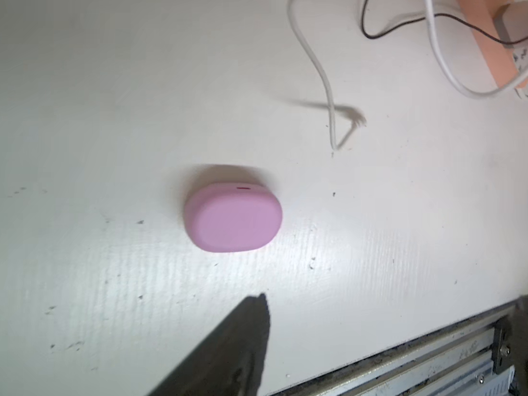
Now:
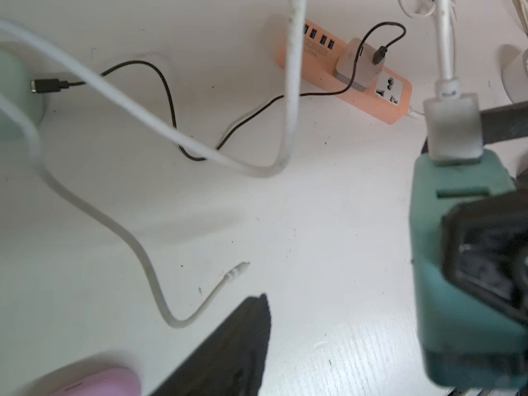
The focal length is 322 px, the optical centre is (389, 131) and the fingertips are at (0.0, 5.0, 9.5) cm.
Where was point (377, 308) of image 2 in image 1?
[434, 236]
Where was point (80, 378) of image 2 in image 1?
[246, 183]
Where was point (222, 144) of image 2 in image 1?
[387, 32]
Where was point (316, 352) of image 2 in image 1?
[387, 246]
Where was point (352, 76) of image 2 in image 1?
[509, 31]
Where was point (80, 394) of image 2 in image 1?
[247, 198]
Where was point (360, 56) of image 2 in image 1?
out of view
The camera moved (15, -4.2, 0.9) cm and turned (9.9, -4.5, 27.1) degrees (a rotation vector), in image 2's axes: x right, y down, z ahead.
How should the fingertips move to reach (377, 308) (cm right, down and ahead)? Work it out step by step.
In image 1: (434, 236)
Lens distortion: small
With the camera's turn undone = (434, 236) rotated by (-9.9, 4.5, -27.1) degrees = (524, 260)
Shift in x = 524 - 377 = 147 px
Pixels from centre = 524 - 389 = 135 px
Depth = (focal length × move right - pixels from centre × move ahead) / shift = (322 × 15 - 135 × 0.9) / 147 = (4830 - 121.5) / 147 = 4708.5 / 147 = 32.0 cm
Right of the camera ≈ -1.2 cm
Down from the camera ≈ 16.6 cm
Offset = (right, down, depth) - fingertips = (-1.2, 16.6, 32.0) - (0.0, 5.0, 9.5) = (-1.2, 11.6, 22.5) cm
Would closing now pinch that exact spot? no
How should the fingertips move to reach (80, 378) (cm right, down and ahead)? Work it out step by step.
In image 1: (246, 183)
Lens distortion: small
With the camera's turn undone = (246, 183) rotated by (-9.9, 4.5, -27.1) degrees = (320, 295)
Shift in x = 320 - 80 = 240 px
Pixels from centre = 320 - 389 = -69 px
Depth = (focal length × move right - pixels from centre × move ahead) / shift = (322 × 15 - (-69) × 0.9) / 240 = (4830 - (-62.1)) / 240 = 4892.1 / 240 = 20.4 cm
Right of the camera ≈ -19.7 cm
Down from the camera ≈ 14.8 cm
Offset = (right, down, depth) - fingertips = (-19.7, 14.8, 20.4) - (0.0, 5.0, 9.5) = (-19.7, 9.8, 10.9) cm
Would closing now pinch that exact spot? no
